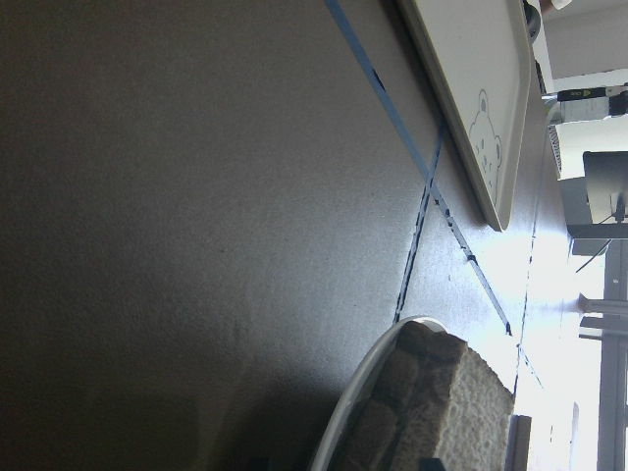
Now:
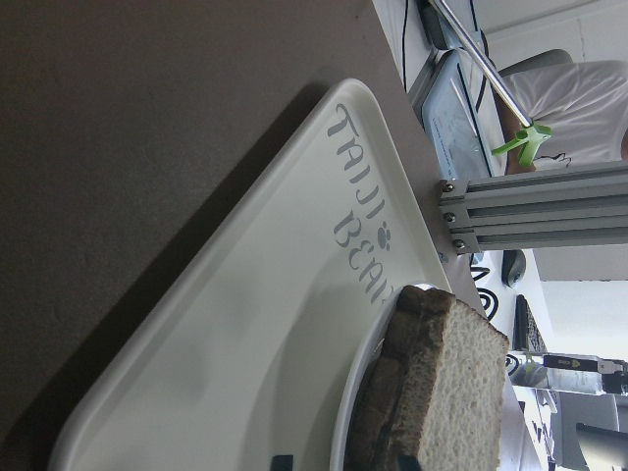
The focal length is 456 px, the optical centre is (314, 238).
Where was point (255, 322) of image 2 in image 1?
out of view
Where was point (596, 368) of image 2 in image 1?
[604, 93]
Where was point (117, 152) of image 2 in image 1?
out of view
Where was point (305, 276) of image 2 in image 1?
out of view
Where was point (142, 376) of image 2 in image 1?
out of view
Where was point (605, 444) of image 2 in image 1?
[606, 171]
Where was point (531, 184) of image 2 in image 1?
out of view
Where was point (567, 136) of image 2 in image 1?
out of view
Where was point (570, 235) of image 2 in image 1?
out of view
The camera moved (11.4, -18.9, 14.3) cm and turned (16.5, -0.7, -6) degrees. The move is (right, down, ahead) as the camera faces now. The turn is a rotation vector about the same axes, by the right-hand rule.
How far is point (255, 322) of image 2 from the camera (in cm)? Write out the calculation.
Same point in image 1: out of view, so can't triangulate
Depth ≈ 20.8 cm
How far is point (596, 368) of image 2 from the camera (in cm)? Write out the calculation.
Same point in image 1: (604, 93)
Lens distortion: small
Without the rotation = (604, 93) rotated by (-16.5, 0.7, 6) degrees = (607, 258)
Shift in y = 258 − 368 = -110 px
Pixels from centre = 258 − 238 = 20 px
Depth = (focal length × move down − pixels from centre × move ahead) ÷ shift = (456 × (-18.9) − 20 × 14.3) ÷ (-110) = (-8618.4 − 286) ÷ (-110) = -8904.4 ÷ (-110) = 80.9 cm
